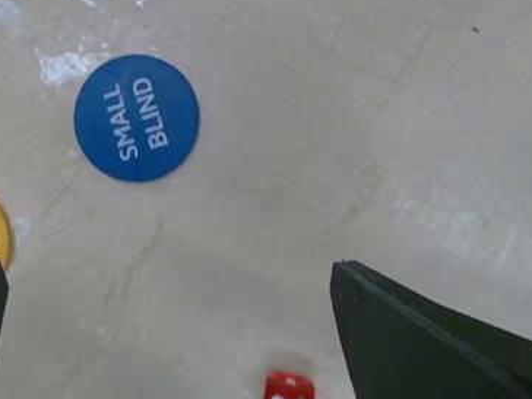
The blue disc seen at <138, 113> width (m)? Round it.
0.05 m
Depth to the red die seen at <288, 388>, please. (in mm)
220 mm
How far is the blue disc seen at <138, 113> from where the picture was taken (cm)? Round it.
24 cm
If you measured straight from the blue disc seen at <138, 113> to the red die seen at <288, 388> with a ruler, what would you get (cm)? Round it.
11 cm
